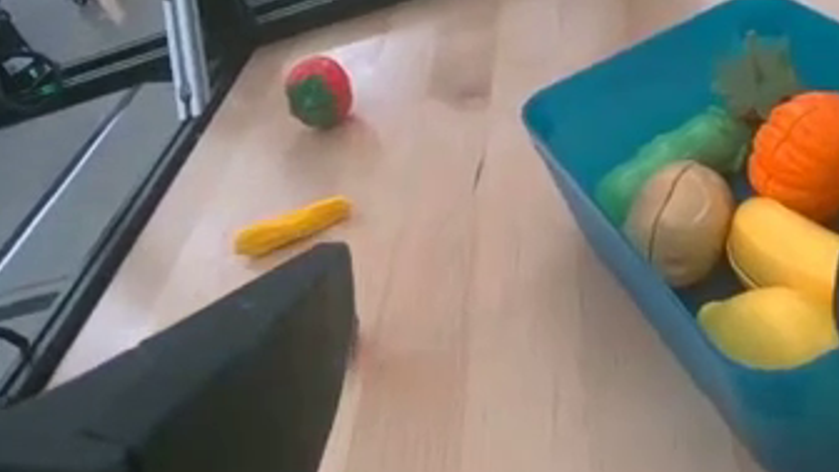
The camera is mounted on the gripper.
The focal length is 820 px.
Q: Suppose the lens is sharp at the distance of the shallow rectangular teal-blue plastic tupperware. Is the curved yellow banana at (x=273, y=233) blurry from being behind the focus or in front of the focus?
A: Behind the focus.
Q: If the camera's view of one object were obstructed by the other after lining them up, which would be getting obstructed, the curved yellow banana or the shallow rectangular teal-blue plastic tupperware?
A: The curved yellow banana.
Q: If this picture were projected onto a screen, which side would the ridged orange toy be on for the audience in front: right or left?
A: Right.
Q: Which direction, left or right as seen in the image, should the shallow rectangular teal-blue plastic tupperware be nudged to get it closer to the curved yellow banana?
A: Left.
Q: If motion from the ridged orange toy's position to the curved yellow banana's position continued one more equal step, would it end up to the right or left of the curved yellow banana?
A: Left.
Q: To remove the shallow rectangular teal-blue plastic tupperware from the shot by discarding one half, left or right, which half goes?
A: Right.
